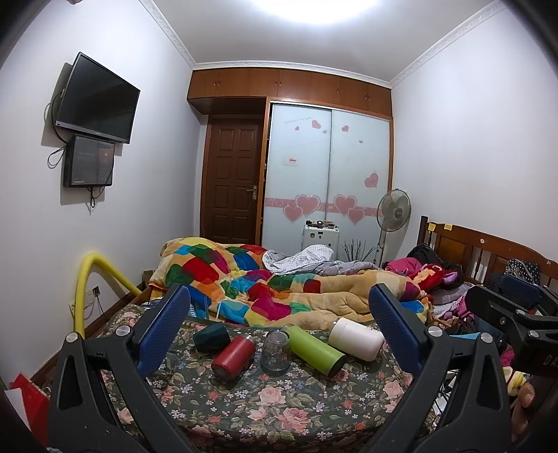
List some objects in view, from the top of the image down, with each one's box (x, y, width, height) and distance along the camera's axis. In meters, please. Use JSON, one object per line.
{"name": "brown wooden door", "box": [249, 68, 30, 29], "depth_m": 2.164}
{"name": "brown wooden door", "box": [216, 68, 33, 29], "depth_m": 2.158}
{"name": "brown wooden door", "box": [277, 69, 35, 31], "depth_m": 2.172}
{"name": "brown wooden door", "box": [188, 70, 32, 28], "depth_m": 2.150}
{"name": "brown wooden door", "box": [310, 72, 30, 33], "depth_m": 2.181}
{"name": "brown wooden door", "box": [340, 77, 29, 33], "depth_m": 2.188}
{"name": "brown wooden door", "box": [367, 84, 25, 32], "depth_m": 2.196}
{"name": "brown wooden door", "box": [201, 119, 61, 125], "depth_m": 2.934}
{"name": "electric fan", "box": [373, 189, 38, 76], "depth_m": 1.878}
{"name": "colorful patchwork blanket", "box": [150, 237, 279, 93], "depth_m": 1.064}
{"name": "white cylindrical bottle", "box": [328, 318, 57, 43], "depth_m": 0.444}
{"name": "green cylindrical bottle", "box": [282, 324, 65, 53], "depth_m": 0.393}
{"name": "clear glass cup", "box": [261, 330, 31, 44], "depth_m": 0.416}
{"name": "red bottle", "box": [211, 335, 45, 46], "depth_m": 0.367}

